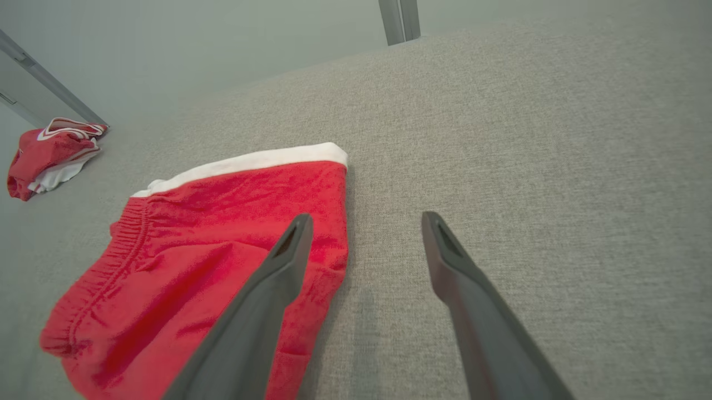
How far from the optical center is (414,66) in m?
0.278

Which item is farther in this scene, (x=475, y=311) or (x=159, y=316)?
(x=159, y=316)

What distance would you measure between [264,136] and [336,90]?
91 mm

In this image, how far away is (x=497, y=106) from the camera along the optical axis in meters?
0.205

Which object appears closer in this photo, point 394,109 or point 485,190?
point 485,190

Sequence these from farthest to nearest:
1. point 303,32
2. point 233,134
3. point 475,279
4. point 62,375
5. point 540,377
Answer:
1. point 303,32
2. point 233,134
3. point 62,375
4. point 475,279
5. point 540,377

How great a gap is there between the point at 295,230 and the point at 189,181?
12.1 cm

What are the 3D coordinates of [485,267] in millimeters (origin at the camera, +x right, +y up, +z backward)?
(68, -36, -142)

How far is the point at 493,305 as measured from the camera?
0.233ft

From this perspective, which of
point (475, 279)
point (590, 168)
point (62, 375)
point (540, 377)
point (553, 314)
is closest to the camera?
point (540, 377)

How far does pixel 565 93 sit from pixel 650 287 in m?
0.142

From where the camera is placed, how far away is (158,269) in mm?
148

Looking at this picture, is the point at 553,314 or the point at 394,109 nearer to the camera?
the point at 553,314

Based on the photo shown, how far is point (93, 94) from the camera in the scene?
80.0cm

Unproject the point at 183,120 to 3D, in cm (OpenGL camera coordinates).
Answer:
(-23.6, 10.8, -37.1)

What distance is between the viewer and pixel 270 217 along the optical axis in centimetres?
16.9

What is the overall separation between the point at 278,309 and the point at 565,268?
5.36 inches

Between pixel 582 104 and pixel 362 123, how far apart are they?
0.524 feet

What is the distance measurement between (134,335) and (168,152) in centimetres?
25.1

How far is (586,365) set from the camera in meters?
0.110

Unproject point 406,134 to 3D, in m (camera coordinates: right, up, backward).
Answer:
(0.040, 0.050, -0.213)

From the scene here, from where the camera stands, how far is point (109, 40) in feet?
2.157

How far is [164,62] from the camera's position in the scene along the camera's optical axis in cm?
69.6
